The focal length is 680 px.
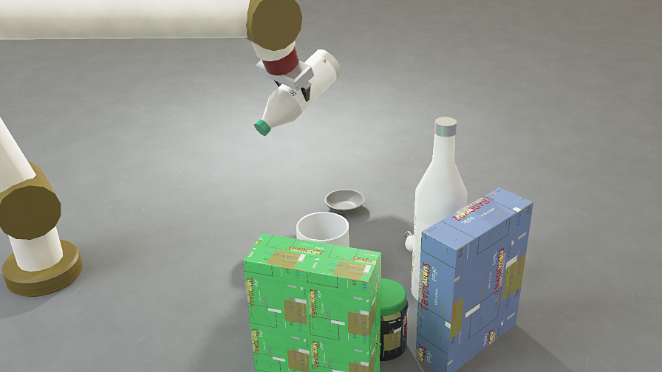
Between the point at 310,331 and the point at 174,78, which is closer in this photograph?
the point at 310,331

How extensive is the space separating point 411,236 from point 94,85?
115.5 cm

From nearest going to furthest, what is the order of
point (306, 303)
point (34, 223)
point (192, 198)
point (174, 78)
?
point (306, 303) < point (34, 223) < point (192, 198) < point (174, 78)

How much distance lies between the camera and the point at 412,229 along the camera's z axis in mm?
1262

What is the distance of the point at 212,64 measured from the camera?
81.05 inches

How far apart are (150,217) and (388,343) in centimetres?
58.8

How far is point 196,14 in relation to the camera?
1.059 metres

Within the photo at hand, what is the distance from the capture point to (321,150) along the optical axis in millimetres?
1548

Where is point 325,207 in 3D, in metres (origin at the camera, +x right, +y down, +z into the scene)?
(-0.011, 0.041, 1.339)

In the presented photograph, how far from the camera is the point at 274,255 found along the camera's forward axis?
85.5cm

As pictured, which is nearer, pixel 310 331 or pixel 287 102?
pixel 310 331

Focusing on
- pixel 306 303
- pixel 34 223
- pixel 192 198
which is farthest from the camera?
pixel 192 198

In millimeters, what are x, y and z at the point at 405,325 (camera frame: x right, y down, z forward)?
(104, 196, 957)

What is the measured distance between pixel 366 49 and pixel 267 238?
1367mm

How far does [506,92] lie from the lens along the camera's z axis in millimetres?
1814

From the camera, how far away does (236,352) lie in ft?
3.271

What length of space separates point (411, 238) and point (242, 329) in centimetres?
33.6

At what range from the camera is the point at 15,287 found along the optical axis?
1112 mm

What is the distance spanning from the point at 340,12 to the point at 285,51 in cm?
139.2

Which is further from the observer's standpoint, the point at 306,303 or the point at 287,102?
the point at 287,102

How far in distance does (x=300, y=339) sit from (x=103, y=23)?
1.759 ft

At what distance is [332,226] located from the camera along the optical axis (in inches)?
44.99

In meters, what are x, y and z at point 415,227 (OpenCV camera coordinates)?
(0.128, 0.063, 1.035)
